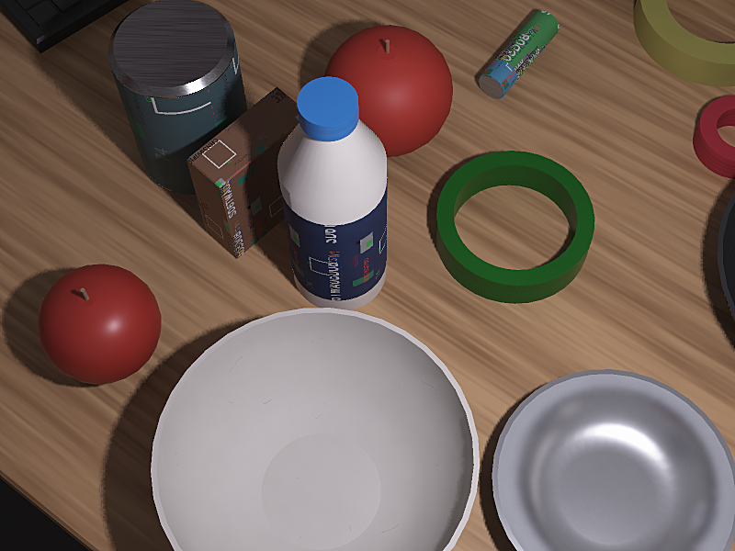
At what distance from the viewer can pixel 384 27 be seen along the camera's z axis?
0.694 m

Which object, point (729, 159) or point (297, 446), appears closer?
point (297, 446)

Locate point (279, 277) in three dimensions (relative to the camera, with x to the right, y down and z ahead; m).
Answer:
(-0.055, 0.001, 0.690)

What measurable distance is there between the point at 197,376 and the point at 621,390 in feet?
0.782

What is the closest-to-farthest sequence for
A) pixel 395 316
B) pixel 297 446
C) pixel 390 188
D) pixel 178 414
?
pixel 178 414, pixel 297 446, pixel 395 316, pixel 390 188

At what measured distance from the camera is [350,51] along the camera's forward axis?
2.241 feet

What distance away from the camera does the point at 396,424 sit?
2.062 feet

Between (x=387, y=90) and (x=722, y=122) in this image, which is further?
(x=722, y=122)

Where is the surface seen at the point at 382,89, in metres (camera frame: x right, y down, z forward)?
(0.009, -0.113, 0.669)

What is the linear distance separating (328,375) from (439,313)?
85 millimetres

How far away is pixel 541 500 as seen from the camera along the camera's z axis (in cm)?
61.6

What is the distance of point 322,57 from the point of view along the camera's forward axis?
77.3cm

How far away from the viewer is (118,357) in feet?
2.020

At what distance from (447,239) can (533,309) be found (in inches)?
2.68

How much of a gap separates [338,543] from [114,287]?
18.8 cm

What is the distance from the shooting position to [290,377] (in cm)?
63.4

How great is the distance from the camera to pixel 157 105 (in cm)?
63.2
